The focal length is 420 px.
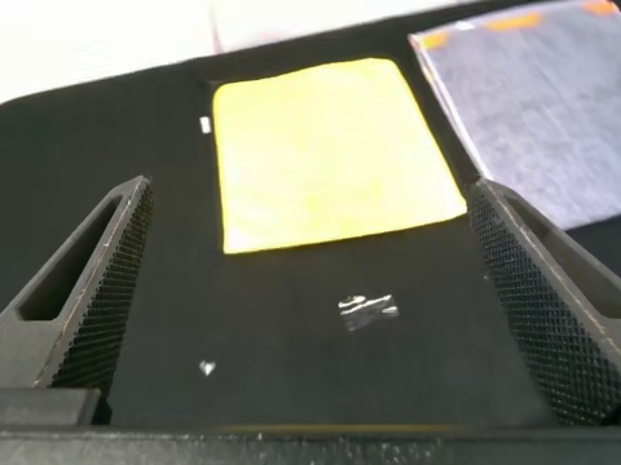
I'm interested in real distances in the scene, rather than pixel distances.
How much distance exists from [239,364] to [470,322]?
243 millimetres

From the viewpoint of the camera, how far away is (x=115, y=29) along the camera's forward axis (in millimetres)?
558

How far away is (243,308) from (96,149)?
0.317 m

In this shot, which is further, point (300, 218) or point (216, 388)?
point (300, 218)

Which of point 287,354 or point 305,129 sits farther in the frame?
point 305,129

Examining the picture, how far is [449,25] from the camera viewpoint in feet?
2.174

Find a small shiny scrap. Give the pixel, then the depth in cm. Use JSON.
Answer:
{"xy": [365, 308], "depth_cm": 45.7}

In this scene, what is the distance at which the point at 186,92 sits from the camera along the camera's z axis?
0.605 m

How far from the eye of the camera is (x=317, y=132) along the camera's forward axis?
564mm

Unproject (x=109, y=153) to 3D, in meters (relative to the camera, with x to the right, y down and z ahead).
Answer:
(-0.278, -0.110, 0.552)

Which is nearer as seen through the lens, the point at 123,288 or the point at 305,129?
the point at 123,288

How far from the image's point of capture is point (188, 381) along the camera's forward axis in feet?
1.352

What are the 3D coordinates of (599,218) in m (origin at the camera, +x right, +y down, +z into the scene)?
(0.333, -0.016, 0.513)

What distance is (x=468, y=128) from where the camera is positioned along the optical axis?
1.866ft

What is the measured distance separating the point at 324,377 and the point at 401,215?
0.703ft

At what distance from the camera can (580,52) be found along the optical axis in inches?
25.35

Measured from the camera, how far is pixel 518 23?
0.664 m

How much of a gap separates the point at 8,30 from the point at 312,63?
41.9 centimetres
